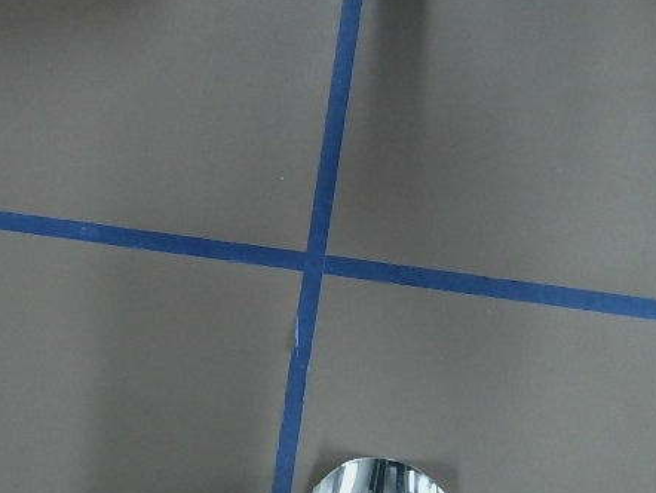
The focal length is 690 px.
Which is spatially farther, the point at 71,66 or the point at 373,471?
the point at 71,66

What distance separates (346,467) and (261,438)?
45 millimetres

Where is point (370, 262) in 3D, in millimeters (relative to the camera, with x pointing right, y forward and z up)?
(21, 352, -8)

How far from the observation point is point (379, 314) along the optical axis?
13.78 inches

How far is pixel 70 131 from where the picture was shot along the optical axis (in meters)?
0.360

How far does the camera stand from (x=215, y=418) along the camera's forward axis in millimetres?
347

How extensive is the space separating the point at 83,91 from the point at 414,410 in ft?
0.788

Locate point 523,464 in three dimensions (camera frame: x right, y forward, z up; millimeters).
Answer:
(97, 343, -108)

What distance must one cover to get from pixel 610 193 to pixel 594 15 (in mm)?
91

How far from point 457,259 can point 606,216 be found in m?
0.076

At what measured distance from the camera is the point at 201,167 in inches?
14.06

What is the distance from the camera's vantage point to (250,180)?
1.168 ft

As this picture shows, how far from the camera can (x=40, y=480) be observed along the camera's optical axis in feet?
1.136

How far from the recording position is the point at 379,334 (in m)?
0.349

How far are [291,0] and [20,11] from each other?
0.147 m

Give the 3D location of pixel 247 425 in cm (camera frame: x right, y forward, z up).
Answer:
(-4.1, 34.7, -9.2)

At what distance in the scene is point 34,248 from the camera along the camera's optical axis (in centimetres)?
35.6

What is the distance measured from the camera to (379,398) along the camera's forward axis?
34.7 cm

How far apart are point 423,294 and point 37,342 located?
0.203 m

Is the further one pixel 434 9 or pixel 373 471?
pixel 434 9
